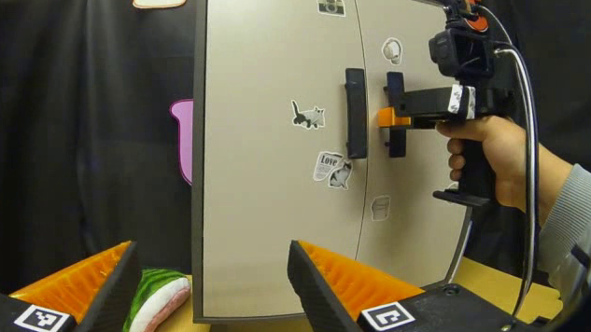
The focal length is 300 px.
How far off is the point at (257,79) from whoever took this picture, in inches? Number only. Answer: 15.2
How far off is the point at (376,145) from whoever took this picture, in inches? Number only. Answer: 17.8
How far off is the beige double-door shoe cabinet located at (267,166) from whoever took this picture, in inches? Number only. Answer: 16.1
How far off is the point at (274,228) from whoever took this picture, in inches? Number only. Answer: 16.9
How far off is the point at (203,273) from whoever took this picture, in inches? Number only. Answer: 16.3
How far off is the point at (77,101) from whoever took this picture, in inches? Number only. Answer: 26.0
